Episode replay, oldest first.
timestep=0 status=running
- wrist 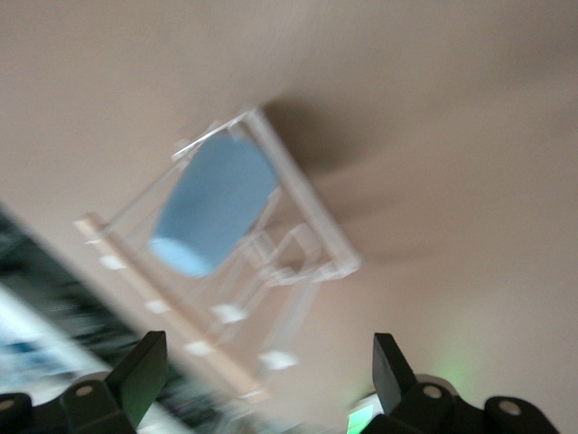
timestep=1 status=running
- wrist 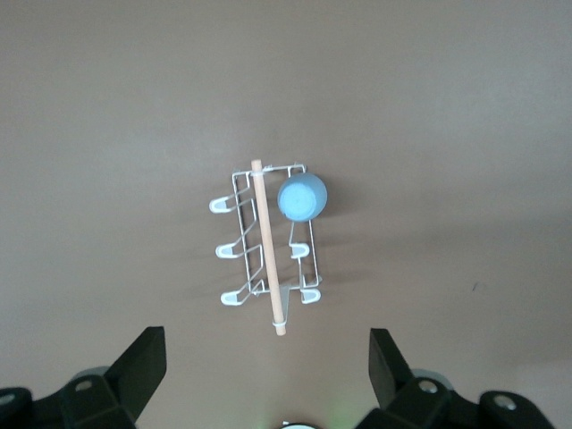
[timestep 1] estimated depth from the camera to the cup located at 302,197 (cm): 48
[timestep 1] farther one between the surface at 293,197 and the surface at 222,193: surface at 222,193
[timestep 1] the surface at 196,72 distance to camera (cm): 62
